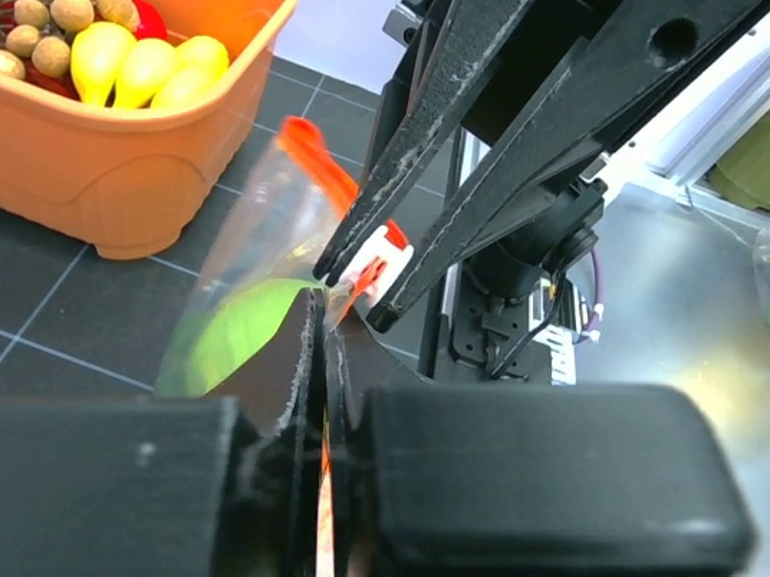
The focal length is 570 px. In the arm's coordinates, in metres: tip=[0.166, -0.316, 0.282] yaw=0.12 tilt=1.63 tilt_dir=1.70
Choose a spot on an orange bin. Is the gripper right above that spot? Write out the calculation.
Orange bin: pixel (112, 178)
Spot straight below the gripper: (323, 304)
Error right in the image ≈ -0.108 m
Error up in the image ≈ 0.189 m
Image right, in the arm's axes = (cos(yaw), sin(yaw)) = (cos(0.12), sin(0.12)) = (0.993, 0.120)
Image up, in the arm's axes = (-sin(yaw), cos(yaw)) = (-0.120, 0.993)
Move = error right × image right + error up × image up = -0.108 × (0.993, 0.120) + 0.189 × (-0.120, 0.993) = (-0.130, 0.175) m
New position = tip + move = (0.166, -0.316) + (-0.130, 0.175) = (0.036, -0.141) m
Distance to move = √((-0.130)² + 0.175²) = 0.218 m
Lined up (within 0.02 m)? 0.218 ≥ 0.02, so no
